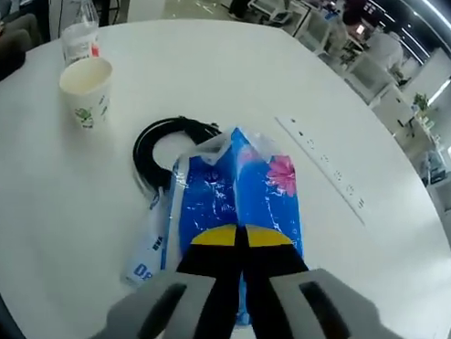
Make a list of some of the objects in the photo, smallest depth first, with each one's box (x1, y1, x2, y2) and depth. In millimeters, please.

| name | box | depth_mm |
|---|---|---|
| white blue packet | [122, 188, 170, 286] | 145 |
| white paper cup | [59, 58, 112, 131] | 162 |
| black coiled cable | [132, 116, 220, 192] | 201 |
| white power strip | [276, 117, 368, 227] | 343 |
| office chair | [342, 53, 394, 108] | 1635 |
| office chair | [298, 11, 330, 55] | 1987 |

